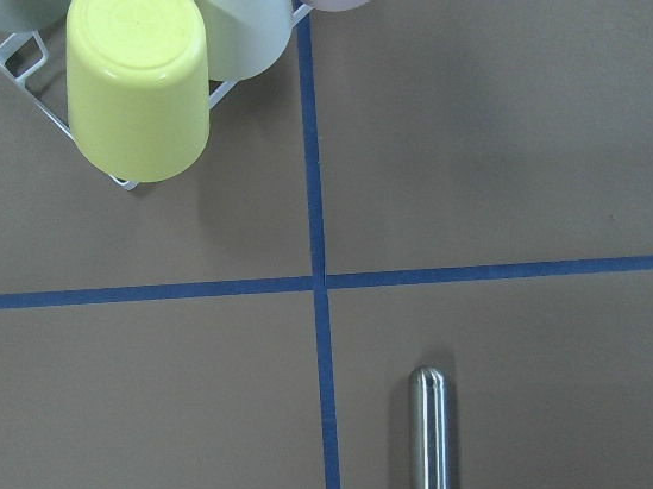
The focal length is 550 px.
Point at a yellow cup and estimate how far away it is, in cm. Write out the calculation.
Location: (138, 54)
Edges: (68, 91), (207, 91)
Apparent span = 207 − 68 = 139 px
Actual span ≈ 6.3 cm
Depth = focal length × actual span ÷ apparent span = 550 × 6.3 ÷ 139 = 24.9 cm
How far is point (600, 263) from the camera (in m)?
0.380
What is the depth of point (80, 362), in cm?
37.6
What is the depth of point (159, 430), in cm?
37.3
